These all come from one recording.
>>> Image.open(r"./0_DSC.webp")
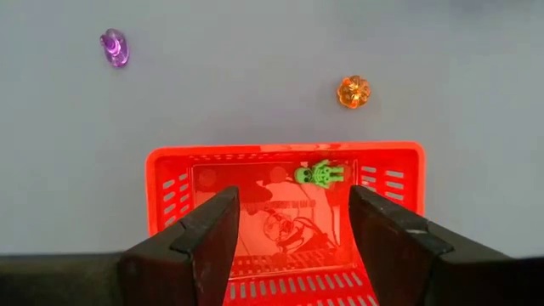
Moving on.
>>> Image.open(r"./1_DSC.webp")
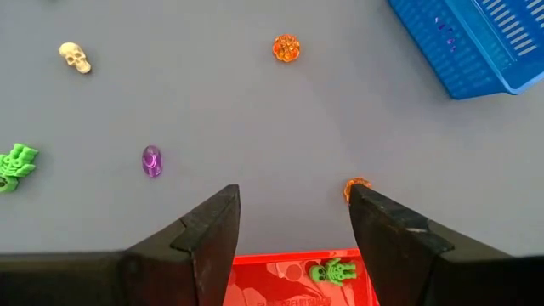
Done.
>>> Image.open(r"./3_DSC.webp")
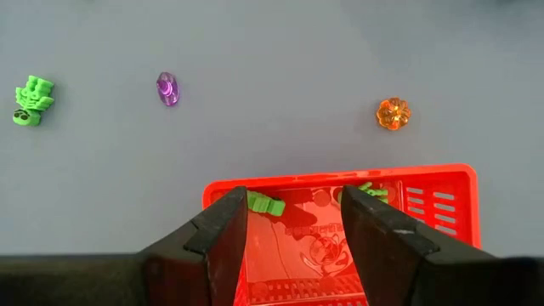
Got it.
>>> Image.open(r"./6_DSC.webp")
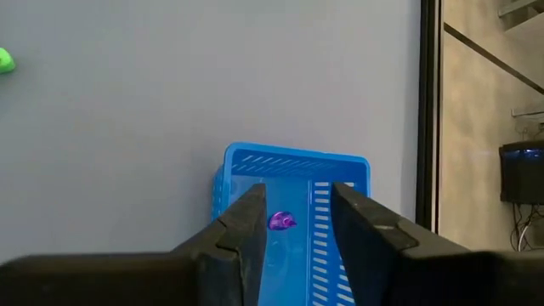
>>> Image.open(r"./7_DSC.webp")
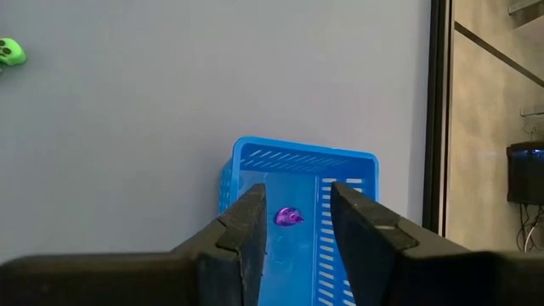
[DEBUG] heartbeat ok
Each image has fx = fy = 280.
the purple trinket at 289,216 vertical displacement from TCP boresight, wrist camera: down: 3 in
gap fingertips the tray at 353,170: 4 in
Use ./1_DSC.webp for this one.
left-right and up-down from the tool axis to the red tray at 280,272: left: 0 in, down: 4 in
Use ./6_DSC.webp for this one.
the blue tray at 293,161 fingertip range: 4 in
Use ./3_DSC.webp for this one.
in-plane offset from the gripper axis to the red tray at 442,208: right: 4 in, down: 2 in
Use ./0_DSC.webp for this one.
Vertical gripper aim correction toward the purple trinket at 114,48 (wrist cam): up
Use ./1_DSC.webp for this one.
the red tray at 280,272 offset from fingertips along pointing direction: 3 in
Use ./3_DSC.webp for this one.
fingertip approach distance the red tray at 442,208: 2 in
